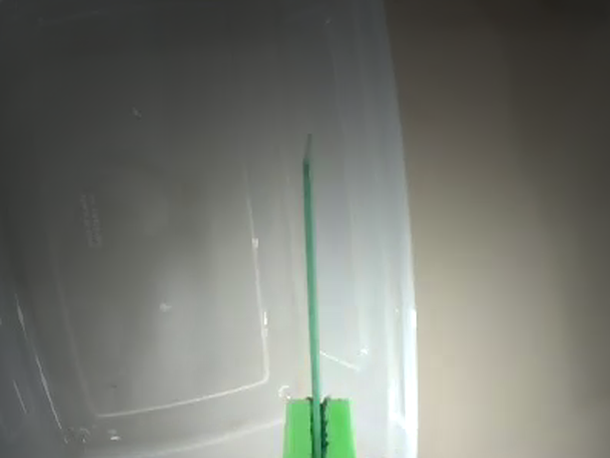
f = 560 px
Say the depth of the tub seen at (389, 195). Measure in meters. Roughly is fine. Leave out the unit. 0.24
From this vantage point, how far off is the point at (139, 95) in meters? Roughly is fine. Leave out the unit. 0.29
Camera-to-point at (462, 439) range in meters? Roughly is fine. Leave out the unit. 0.39
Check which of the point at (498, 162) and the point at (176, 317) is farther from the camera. point at (498, 162)
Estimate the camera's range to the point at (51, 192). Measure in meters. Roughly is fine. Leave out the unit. 0.29
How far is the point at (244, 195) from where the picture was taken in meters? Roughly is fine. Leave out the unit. 0.32
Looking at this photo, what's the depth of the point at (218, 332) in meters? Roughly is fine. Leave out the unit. 0.32
